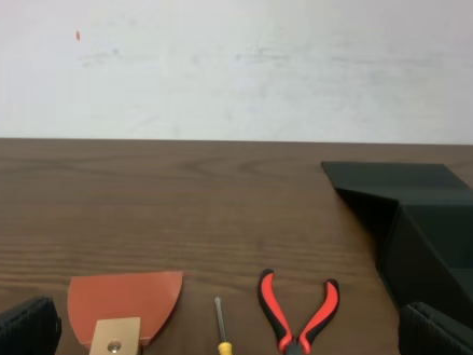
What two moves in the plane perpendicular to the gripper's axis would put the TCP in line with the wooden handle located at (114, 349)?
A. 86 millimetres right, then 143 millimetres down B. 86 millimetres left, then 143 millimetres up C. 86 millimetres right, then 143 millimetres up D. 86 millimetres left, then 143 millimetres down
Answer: D
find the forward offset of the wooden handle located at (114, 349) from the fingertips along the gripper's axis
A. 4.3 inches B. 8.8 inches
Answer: A
